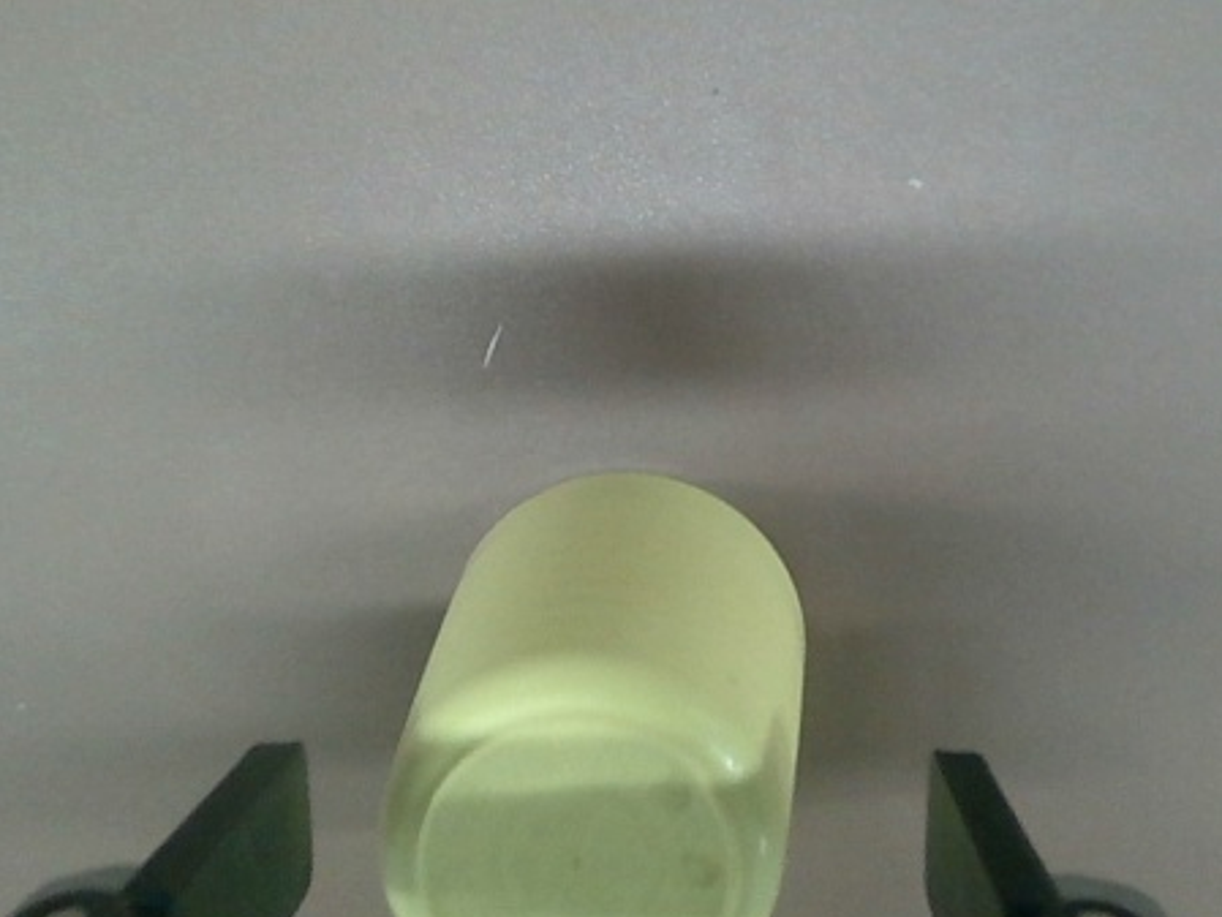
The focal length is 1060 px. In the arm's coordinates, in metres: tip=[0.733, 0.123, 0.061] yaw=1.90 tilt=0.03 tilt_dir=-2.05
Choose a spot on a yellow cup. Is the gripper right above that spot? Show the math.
Yellow cup: pixel (591, 785)
Spot straight below the gripper: (628, 776)
Offset right in the picture ≈ -0.003 m
Offset up in the picture ≈ 0.009 m
Picture right, in the arm's axes = (cos(yaw), sin(yaw)) = (cos(1.90), sin(1.90)) = (-0.323, 0.946)
Picture up, in the arm's axes = (-sin(yaw), cos(yaw)) = (-0.946, -0.323)
Move = offset right × picture right + offset up × picture up = -0.003 × (-0.323, 0.946) + 0.009 × (-0.946, -0.323) = (-0.008, -0.006) m
New position = tip + move = (0.733, 0.123) + (-0.008, -0.006) = (0.725, 0.117) m
Length of the move = √((-0.008)² + (-0.006)²) = 0.010 m
Lined up (within 0.02 m)? 0.010 < 0.02, so yes
